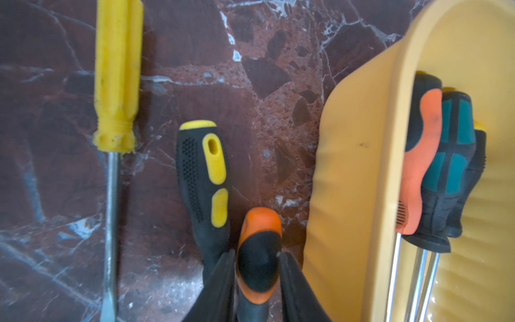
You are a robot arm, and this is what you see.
fingertip plane to the orange-black screwdriver seen at (260, 223) = 1.0 cm
claw alignment to the orange-black screwdriver seen at (260, 223) = 0.2 cm right / 1.5 cm up
